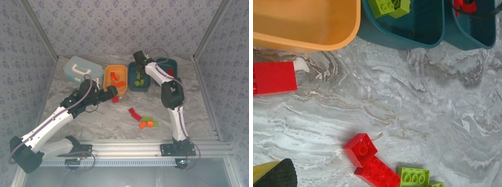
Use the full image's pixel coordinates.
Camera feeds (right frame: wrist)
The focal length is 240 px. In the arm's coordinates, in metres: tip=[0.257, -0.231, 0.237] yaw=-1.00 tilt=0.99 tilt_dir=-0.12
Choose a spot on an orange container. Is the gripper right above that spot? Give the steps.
Orange container: at (325, 29)
Going straight down, the gripper lands at: (257, 156)
Offset right in the picture ≈ 0.054 m
Offset up in the picture ≈ 0.158 m
Picture right, in the arm's axes = (cos(yaw), sin(yaw)) = (cos(-1.00), sin(-1.00)) = (0.540, -0.841)
Picture up, in the arm's axes = (-sin(yaw), cos(yaw)) = (0.841, 0.540)
Move = offset right · picture right + offset up · picture up = 0.054 · (0.540, -0.841) + 0.158 · (0.841, 0.540) = (0.162, 0.040) m
Goal = tip + move = (0.257, -0.231) + (0.162, 0.040) = (0.419, -0.191) m
Distance to move = √(0.162² + 0.040²) = 0.167 m
Lined up (within 0.02 m)? 0.167 ≥ 0.02, so no
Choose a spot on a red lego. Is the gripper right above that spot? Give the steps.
Red lego: at (271, 78)
Going straight down, the gripper lands at: (257, 156)
Offset right in the picture ≈ -0.006 m, after correcting for the viewing angle (in raw pixels, the point is right of the landing spot)
Offset up in the picture ≈ 0.076 m
Picture right, in the arm's axes = (cos(yaw), sin(yaw)) = (cos(-1.00), sin(-1.00)) = (0.540, -0.841)
Picture up, in the arm's axes = (-sin(yaw), cos(yaw)) = (0.841, 0.540)
Move = offset right · picture right + offset up · picture up = -0.006 · (0.540, -0.841) + 0.076 · (0.841, 0.540) = (0.061, 0.046) m
Goal = tip + move = (0.257, -0.231) + (0.061, 0.046) = (0.318, -0.185) m
Distance to move = √(0.061² + 0.046²) = 0.076 m
Lined up (within 0.02 m)? 0.076 ≥ 0.02, so no
